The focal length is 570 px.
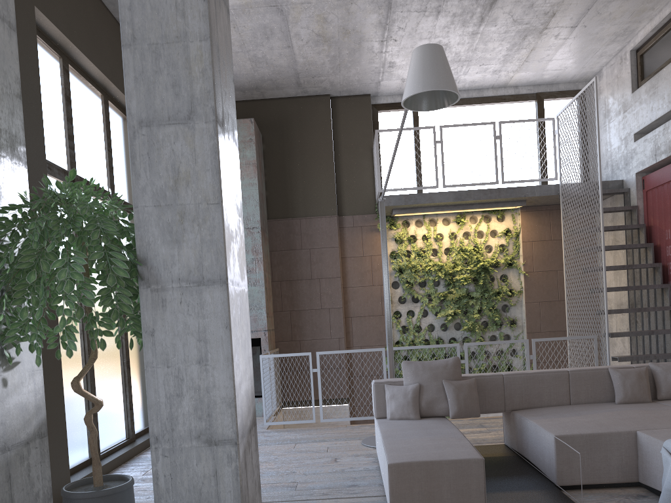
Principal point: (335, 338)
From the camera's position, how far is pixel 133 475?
5.69 metres

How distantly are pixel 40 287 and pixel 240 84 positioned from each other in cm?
738

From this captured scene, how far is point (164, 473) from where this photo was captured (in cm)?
262

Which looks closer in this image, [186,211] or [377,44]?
[186,211]

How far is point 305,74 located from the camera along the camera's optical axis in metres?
8.66

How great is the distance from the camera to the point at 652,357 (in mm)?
7037

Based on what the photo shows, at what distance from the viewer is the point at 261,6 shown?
6.71m

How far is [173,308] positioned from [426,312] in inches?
304

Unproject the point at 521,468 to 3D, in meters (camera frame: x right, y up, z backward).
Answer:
(1.58, -1.11, -4.89)

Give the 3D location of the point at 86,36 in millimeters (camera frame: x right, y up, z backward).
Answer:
(-2575, 3117, -5934)

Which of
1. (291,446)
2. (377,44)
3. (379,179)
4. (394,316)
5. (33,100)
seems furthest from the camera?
(394,316)

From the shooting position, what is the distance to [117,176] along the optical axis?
23.2 ft

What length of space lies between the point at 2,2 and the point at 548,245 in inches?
329

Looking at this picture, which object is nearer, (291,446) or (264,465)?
(264,465)

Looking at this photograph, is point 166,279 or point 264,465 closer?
point 166,279

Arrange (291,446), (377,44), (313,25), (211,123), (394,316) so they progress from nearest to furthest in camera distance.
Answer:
1. (211,123)
2. (291,446)
3. (313,25)
4. (377,44)
5. (394,316)

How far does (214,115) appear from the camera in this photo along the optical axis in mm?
2559

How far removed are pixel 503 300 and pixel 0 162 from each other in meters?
8.18

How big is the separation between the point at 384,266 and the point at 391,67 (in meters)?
3.90

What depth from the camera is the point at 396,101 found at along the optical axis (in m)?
9.65

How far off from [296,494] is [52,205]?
9.73 ft

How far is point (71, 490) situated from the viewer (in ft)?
9.39

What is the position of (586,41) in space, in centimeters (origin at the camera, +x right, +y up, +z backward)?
(355, 419, -813)
